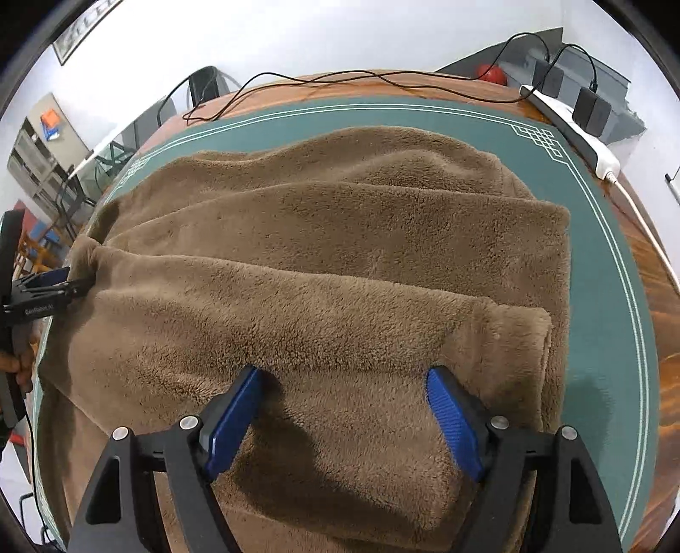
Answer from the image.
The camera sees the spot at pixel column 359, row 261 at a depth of 14.1 cm.
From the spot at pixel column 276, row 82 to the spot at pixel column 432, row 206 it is 51.9 cm.
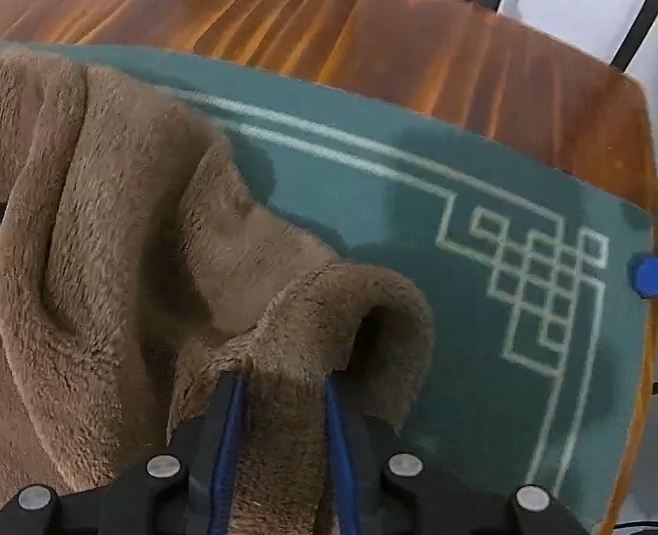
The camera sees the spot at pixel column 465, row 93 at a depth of 21.8 cm.
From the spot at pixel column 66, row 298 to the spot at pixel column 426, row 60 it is 22.3 cm.
